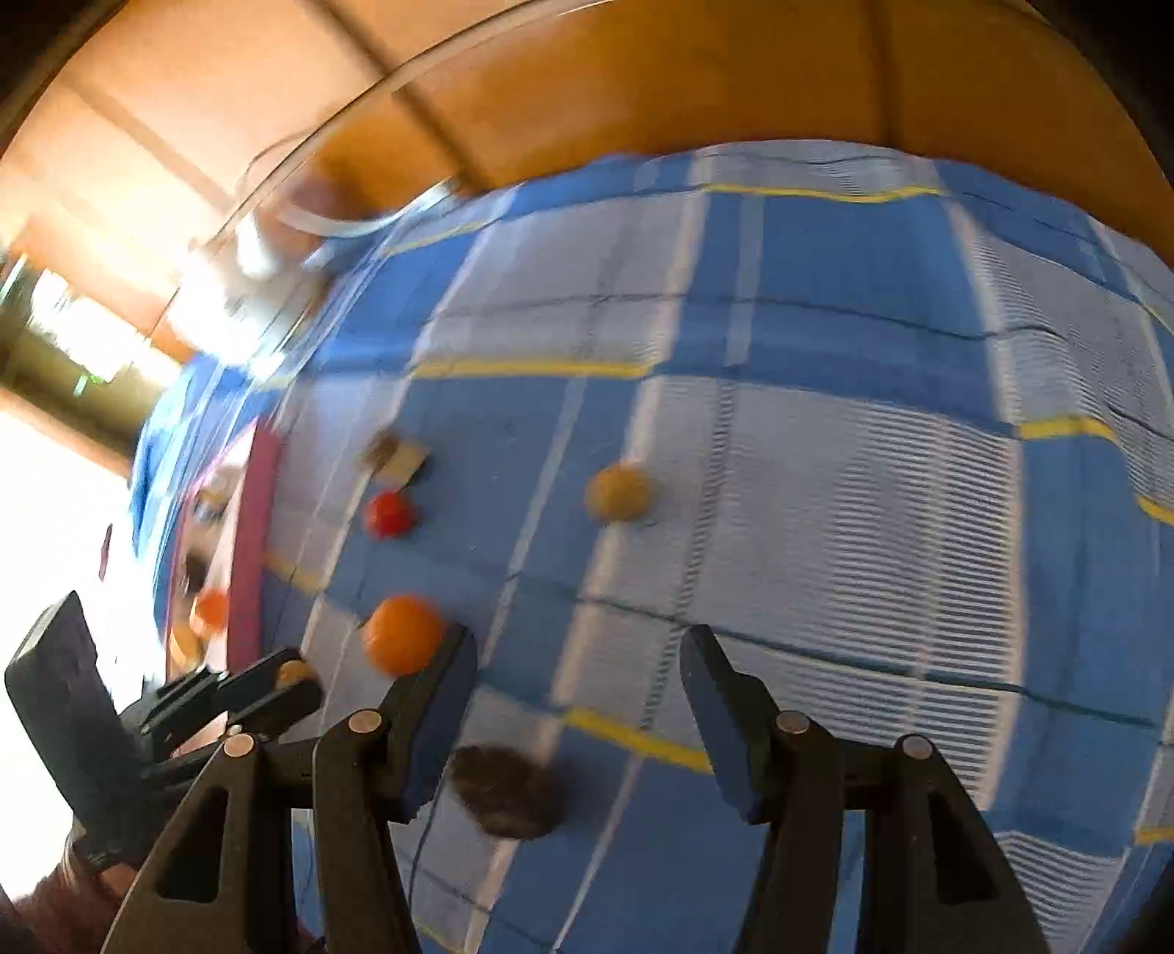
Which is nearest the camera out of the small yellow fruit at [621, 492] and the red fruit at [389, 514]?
the small yellow fruit
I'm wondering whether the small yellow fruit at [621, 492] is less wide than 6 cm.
yes
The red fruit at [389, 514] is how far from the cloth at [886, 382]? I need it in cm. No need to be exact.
24 cm
